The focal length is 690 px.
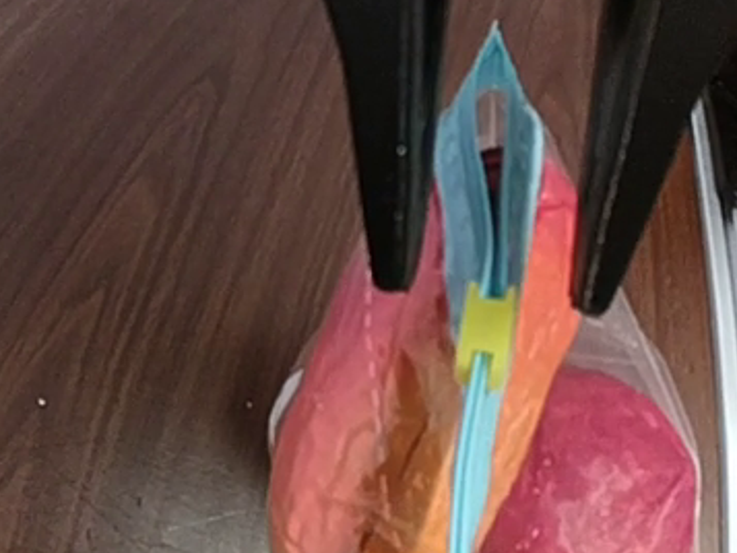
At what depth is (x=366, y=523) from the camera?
108 millimetres

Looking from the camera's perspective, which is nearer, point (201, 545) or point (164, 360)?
point (201, 545)

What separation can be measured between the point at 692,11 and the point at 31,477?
252 mm

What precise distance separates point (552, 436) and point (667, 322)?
7.45 inches

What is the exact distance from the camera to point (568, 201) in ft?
0.48

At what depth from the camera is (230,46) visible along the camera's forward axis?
38.1cm

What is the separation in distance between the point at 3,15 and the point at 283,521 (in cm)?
40.2

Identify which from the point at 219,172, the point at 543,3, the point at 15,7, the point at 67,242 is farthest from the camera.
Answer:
the point at 543,3

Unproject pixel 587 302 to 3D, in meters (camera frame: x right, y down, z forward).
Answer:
(0.032, 0.004, 0.099)

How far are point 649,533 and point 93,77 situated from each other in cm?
34.8

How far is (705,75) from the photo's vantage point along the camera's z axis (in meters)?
0.08

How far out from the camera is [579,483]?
135mm

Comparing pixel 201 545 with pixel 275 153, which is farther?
pixel 275 153

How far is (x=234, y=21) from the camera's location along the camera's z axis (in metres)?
0.40

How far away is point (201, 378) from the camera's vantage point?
264 mm

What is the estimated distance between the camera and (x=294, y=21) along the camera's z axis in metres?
0.40

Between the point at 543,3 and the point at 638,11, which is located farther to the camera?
the point at 543,3

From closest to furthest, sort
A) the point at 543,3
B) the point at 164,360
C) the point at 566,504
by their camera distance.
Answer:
the point at 566,504 → the point at 164,360 → the point at 543,3

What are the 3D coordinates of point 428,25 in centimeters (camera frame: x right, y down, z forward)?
(0.7, -3.2, 8.5)

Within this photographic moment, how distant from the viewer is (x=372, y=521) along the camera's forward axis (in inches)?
4.23

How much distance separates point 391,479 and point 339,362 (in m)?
0.02

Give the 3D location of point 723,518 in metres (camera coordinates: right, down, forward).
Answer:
(0.142, 0.102, 0.247)

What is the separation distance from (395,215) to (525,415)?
5.3cm
